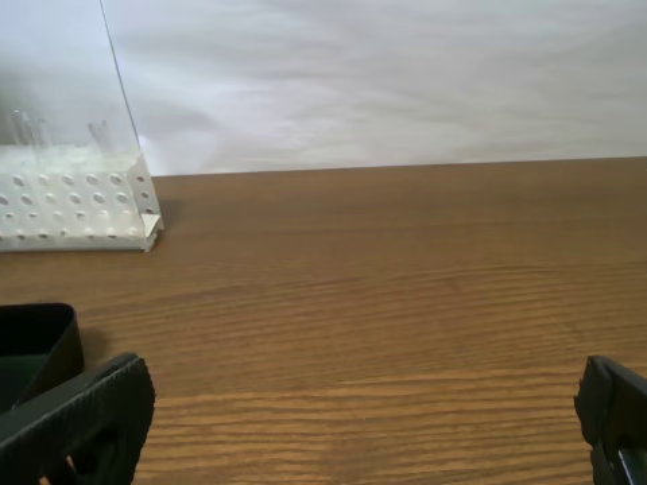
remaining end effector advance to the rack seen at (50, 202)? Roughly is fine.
11 in.
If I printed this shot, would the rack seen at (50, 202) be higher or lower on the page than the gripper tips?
Higher.
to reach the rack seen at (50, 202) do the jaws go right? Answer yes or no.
No.
